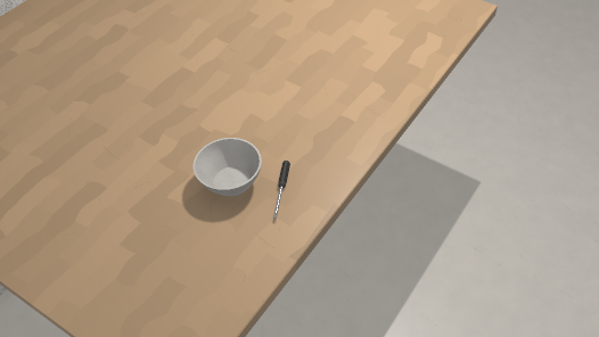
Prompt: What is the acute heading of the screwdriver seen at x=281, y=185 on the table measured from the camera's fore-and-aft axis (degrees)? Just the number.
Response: 12

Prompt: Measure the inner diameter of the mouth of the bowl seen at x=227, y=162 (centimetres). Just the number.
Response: 11.5

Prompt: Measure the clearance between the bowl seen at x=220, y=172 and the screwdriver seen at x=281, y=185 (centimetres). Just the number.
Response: 4.1

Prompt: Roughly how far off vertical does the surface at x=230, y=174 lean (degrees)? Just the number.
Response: 90

